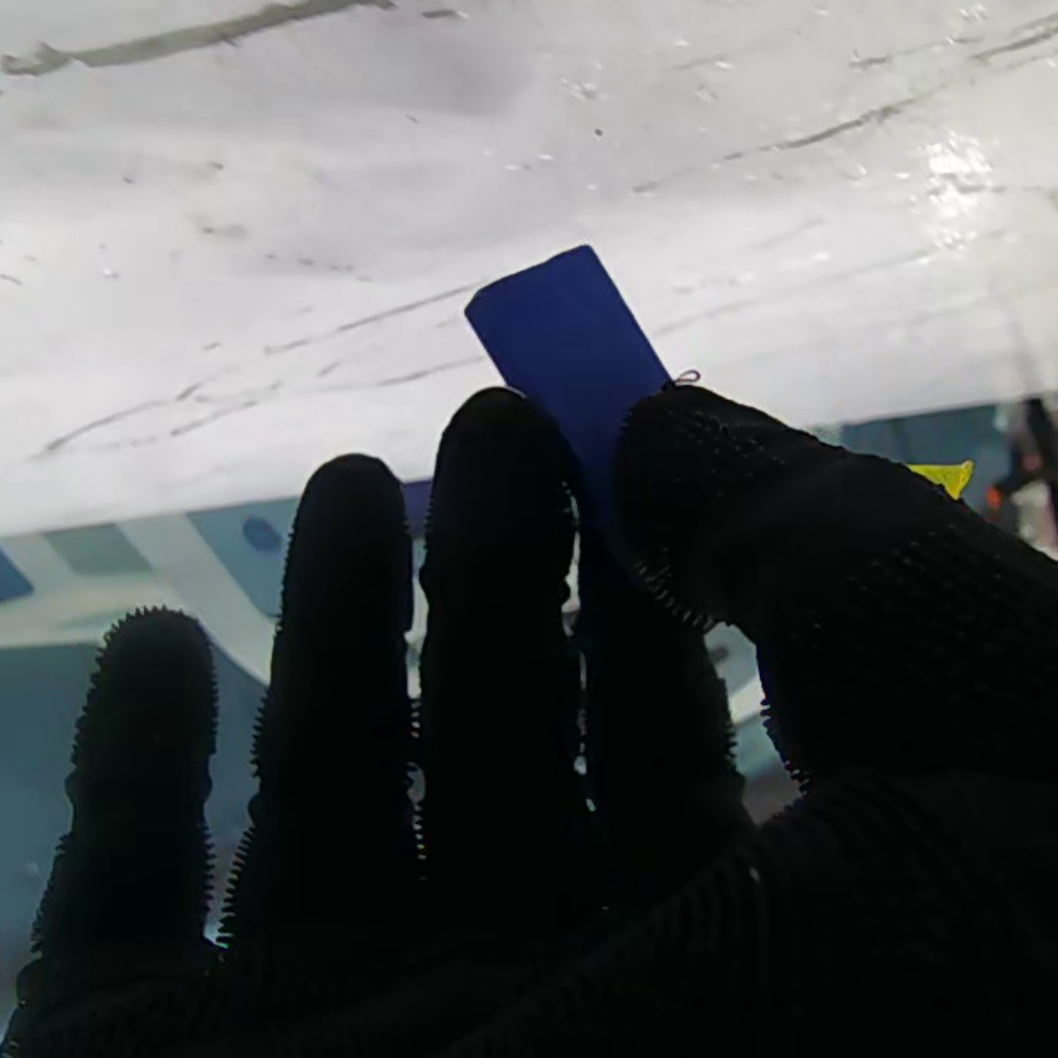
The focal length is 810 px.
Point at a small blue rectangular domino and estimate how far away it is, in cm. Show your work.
Pixel: (554, 325)
Opposite edges: (551, 415), (656, 354)
Apparent size = √((656 - 551)² + (415 - 354)²) = 121 px
Physical size ≈ 1.6 cm
Depth = focal length · physical size / apparent size = 810 · 1.6 / 121 = 10.7 cm
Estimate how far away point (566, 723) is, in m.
0.10
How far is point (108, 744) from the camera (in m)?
0.12
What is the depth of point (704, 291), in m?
0.19
